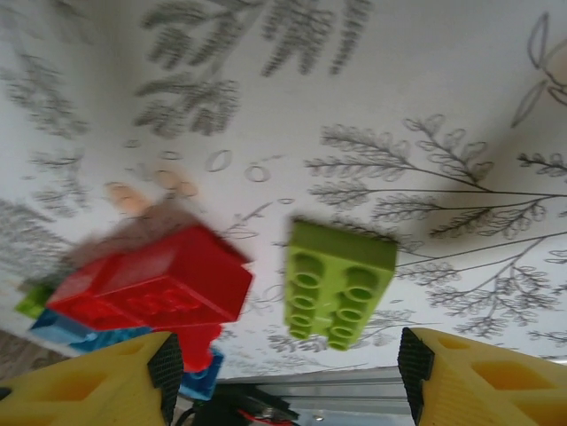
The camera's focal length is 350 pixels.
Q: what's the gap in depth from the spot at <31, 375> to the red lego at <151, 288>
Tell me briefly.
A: It's 2.3 inches deeper.
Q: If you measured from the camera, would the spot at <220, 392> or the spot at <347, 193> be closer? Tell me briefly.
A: Going with the spot at <347, 193>.
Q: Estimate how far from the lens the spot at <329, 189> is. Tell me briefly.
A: Maybe 3.6 inches.
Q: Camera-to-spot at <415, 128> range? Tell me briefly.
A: Estimated at 2.8 inches.
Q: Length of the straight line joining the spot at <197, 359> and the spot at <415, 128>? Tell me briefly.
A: 6.1 inches
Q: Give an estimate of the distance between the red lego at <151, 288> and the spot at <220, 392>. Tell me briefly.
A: Around 11.2 inches.
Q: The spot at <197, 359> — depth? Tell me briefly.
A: Looks like 6.9 inches.
